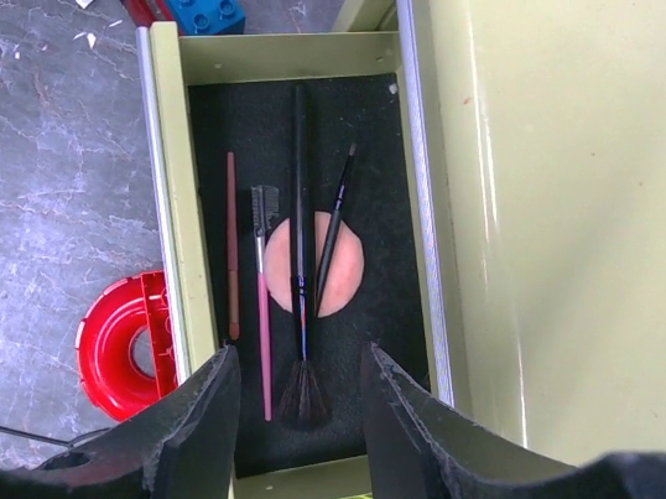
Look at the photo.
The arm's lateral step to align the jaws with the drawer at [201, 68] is 5.4 centimetres to the left.
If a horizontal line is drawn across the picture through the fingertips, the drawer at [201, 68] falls above it.
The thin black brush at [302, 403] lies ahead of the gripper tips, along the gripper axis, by 6.9 centimetres.
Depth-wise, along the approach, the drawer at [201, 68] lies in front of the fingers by 19.3 centimetres.
